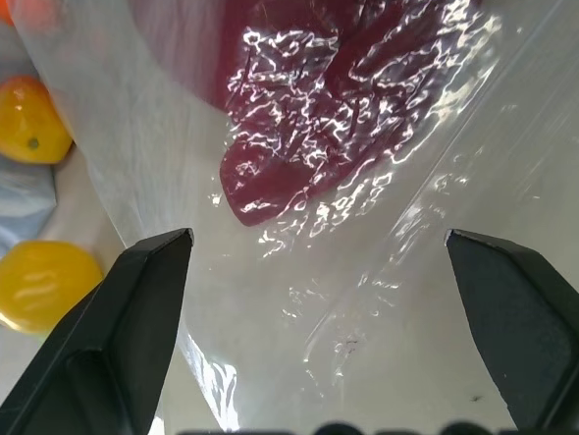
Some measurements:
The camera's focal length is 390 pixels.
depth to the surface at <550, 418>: 6.4 centimeters
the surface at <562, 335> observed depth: 6.2 centimeters
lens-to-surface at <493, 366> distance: 8.0 centimeters
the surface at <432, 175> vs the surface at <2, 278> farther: The surface at <2, 278>
